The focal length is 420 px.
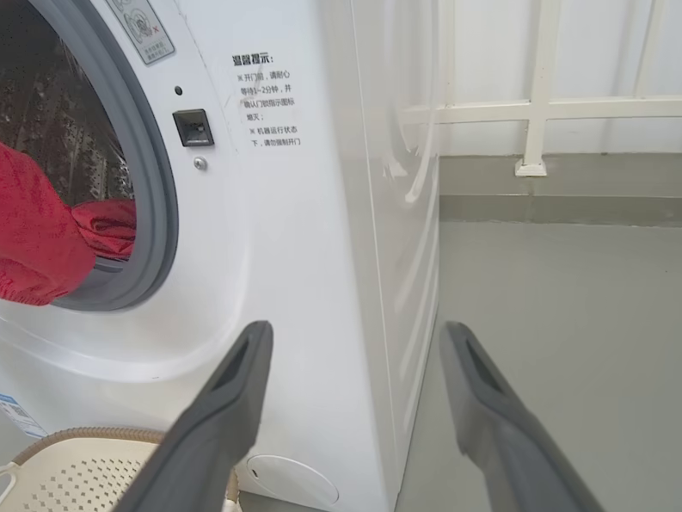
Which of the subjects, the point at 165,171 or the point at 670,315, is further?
the point at 670,315

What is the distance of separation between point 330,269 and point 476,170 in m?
0.85

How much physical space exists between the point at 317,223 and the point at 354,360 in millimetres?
109

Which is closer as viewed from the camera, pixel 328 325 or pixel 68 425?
pixel 328 325

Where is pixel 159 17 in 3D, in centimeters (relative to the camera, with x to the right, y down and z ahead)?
(-9.4, -12.4, 21.9)

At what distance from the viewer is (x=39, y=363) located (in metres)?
0.45

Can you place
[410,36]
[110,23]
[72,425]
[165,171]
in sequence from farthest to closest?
[72,425], [410,36], [165,171], [110,23]

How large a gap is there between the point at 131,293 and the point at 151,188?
0.12 metres

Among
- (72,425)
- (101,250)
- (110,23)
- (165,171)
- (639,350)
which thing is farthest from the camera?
(639,350)

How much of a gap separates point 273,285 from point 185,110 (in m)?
0.12

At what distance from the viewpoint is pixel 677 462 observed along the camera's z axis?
0.46 meters

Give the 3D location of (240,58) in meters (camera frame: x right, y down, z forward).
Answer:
(-0.048, -0.094, 0.202)

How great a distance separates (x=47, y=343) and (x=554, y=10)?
95.5 cm

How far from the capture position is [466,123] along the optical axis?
999 millimetres

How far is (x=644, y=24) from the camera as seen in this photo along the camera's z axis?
80.0 cm

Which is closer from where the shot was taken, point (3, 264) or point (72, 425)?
point (3, 264)

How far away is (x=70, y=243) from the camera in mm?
325

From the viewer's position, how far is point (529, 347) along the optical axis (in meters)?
0.64

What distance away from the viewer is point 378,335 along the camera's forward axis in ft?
1.05

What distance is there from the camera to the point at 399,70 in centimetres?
32.1

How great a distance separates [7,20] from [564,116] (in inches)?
37.28

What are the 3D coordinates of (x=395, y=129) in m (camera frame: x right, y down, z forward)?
(0.041, -0.094, 0.319)

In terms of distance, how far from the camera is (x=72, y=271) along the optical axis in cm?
33.0
